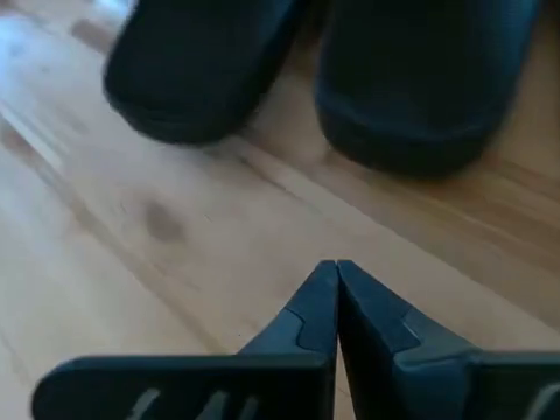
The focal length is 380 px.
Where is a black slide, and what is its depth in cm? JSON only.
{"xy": [421, 58], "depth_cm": 16.0}
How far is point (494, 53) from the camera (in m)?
0.150
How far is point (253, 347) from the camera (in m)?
0.061
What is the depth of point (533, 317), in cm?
13.9
